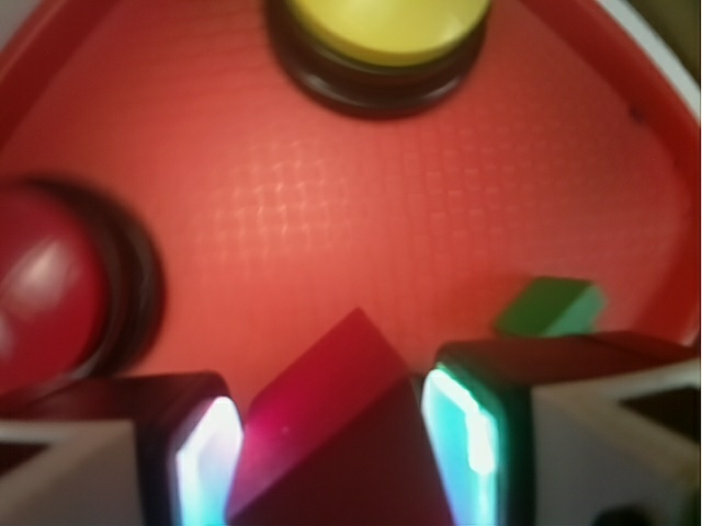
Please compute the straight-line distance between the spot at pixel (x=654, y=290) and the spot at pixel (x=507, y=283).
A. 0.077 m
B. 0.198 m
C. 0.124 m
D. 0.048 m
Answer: A
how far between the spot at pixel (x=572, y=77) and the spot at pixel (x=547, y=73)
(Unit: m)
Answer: 0.013 m
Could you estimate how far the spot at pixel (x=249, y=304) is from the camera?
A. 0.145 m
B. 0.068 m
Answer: A
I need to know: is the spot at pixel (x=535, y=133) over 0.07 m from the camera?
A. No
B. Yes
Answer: B
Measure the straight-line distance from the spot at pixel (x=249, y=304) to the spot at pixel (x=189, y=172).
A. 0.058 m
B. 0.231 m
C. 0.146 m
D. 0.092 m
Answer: A
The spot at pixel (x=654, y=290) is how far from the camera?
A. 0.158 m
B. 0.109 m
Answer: A
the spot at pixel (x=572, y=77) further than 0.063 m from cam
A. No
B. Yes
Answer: B
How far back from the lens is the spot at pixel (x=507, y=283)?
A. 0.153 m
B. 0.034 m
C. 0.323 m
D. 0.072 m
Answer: A
